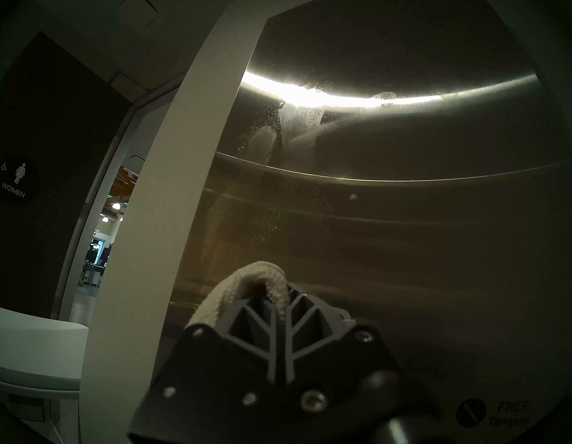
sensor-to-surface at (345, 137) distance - 0.178 meters
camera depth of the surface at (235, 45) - 0.472 meters
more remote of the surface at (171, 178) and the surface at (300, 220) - The surface at (171, 178)
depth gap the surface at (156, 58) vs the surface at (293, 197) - 1.307 meters
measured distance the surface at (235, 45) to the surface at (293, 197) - 0.488 meters
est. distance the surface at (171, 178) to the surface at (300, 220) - 0.303 meters
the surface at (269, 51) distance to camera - 0.282 meters
